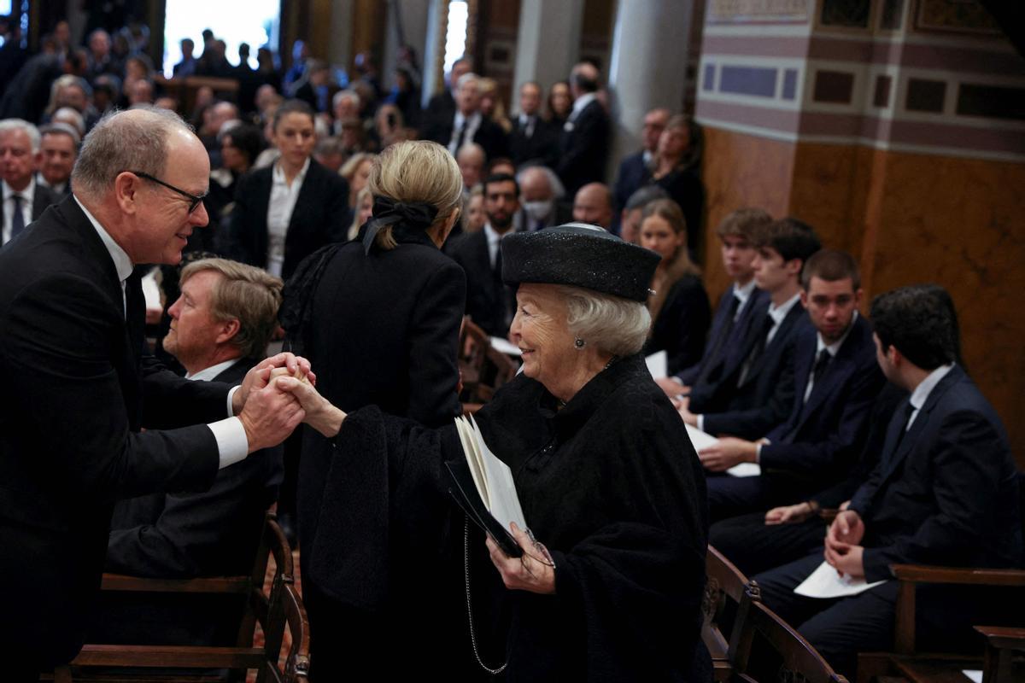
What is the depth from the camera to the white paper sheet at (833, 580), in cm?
383.6
